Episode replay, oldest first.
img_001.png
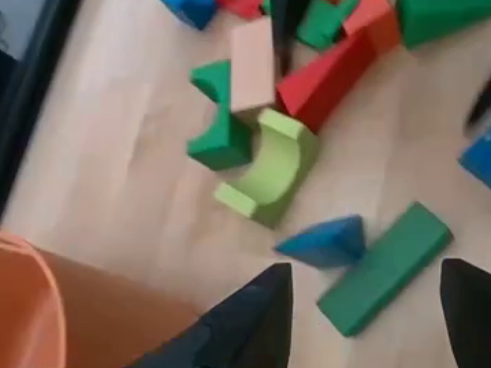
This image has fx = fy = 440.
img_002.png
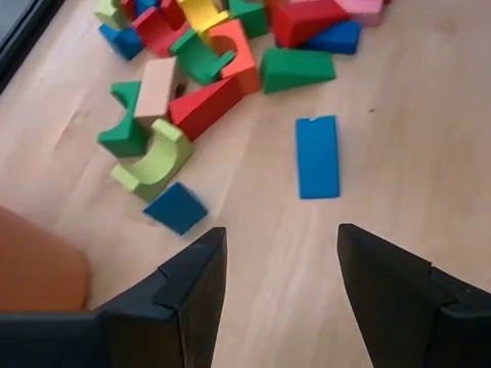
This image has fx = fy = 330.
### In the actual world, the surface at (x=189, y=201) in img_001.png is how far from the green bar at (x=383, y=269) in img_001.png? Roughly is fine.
14 centimeters

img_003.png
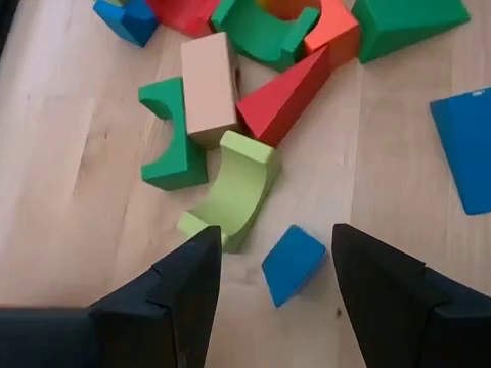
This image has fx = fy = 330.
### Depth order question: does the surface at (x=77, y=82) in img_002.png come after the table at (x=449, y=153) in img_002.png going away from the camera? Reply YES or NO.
YES

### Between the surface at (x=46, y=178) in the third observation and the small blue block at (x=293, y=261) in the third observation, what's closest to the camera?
The small blue block at (x=293, y=261) in the third observation

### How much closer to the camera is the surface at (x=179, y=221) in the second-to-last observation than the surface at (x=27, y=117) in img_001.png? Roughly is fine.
16 centimeters

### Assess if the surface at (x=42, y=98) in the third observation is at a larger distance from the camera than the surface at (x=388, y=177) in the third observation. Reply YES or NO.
YES

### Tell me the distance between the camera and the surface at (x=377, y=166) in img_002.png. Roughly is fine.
24 centimeters

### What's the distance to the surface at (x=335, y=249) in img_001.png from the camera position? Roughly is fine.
21 centimeters

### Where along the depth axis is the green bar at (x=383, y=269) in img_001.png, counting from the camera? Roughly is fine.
21 centimeters

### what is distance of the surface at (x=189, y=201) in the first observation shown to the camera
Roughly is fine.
30 centimeters

